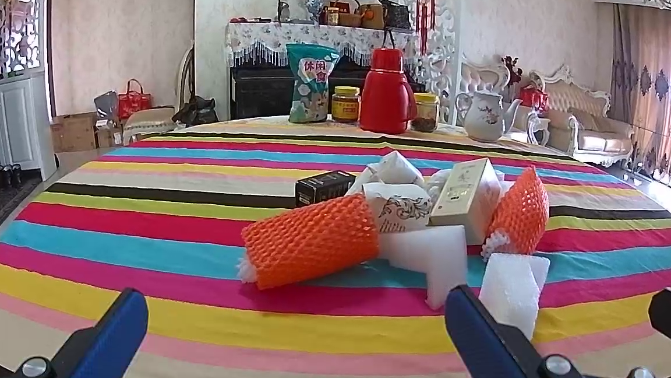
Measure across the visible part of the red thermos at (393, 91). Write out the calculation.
True size: about 13.3 cm
Edge pixels: (363, 88), (412, 93)
Size in the image = sqrt((412 - 363)^2 + (93 - 88)^2) = 49 px
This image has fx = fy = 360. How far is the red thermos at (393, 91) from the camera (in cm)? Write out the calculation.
Depth = focal length * true size / size in the image = 360 * 13.3 / 49 = 97.7 cm
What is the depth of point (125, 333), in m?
0.092
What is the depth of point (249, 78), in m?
2.385
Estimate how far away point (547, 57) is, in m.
3.376
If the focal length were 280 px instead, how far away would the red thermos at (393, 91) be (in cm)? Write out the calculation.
Depth = focal length * true size / size in the image = 280 * 13.3 / 49 = 76.0 cm
